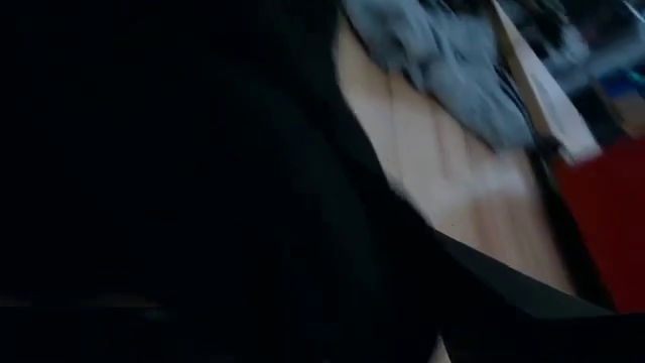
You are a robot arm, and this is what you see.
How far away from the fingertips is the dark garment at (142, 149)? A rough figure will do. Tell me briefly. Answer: 9 cm.
